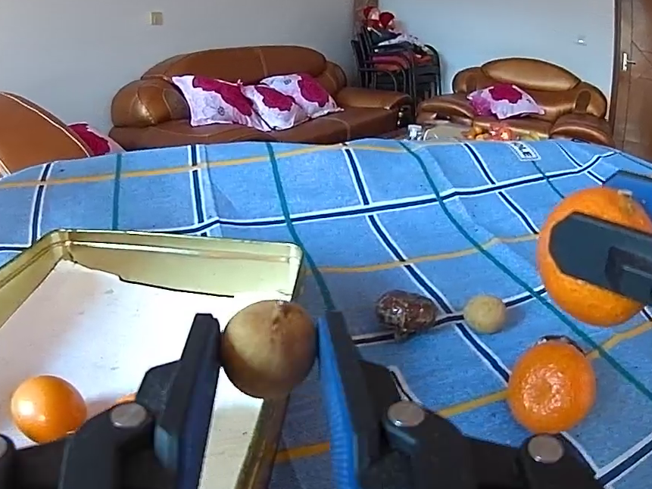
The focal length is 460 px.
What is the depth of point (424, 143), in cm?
49.7
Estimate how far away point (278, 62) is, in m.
3.259
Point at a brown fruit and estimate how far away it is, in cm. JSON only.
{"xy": [268, 348], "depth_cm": 10.7}
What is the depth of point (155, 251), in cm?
32.2
